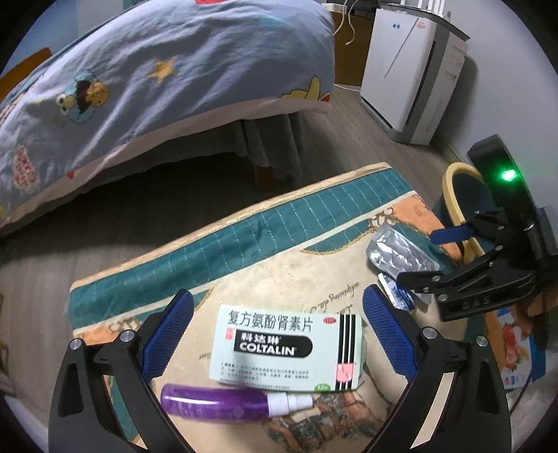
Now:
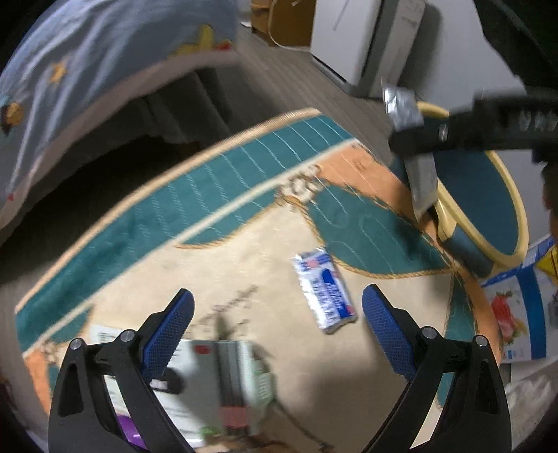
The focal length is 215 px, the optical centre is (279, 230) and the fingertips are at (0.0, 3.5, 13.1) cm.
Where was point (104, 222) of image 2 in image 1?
[228, 221]
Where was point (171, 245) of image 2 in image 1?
[296, 249]
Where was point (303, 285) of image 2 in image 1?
[386, 289]
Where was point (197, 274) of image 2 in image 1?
[317, 272]
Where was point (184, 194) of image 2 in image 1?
[302, 213]
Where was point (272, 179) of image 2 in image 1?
[365, 214]
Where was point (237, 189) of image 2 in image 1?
[342, 217]
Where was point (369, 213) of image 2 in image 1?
[423, 244]
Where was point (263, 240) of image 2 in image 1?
[363, 254]
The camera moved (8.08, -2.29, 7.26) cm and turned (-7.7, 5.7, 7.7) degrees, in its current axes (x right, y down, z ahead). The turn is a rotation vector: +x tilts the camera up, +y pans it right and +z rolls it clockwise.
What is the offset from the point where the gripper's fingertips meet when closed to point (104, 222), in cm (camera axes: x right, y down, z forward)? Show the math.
In image 1: (228, 221)
Lens distortion: too large to triangulate
Estimated depth ≈ 15.3 cm
Right of the camera ≈ -16.5 cm
Down from the camera ≈ -0.8 cm
From the fingertips = (right, down, depth) - fingertips = (-16.5, -0.8, 15.3) - (0.0, 3.5, 13.1) = (-16.5, -4.3, 2.2) cm
Between the fingers? no
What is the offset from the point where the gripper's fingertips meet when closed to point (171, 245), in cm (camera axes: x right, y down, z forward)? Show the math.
In image 1: (296, 249)
Lens distortion: too large to triangulate
Estimated depth ≈ 15.3 cm
Right of the camera ≈ -8.5 cm
Down from the camera ≈ 1.2 cm
From the fingertips = (right, down, depth) - fingertips = (-8.5, 1.2, 15.3) - (0.0, 3.5, 13.1) = (-8.5, -2.3, 2.2) cm
Between the fingers? no
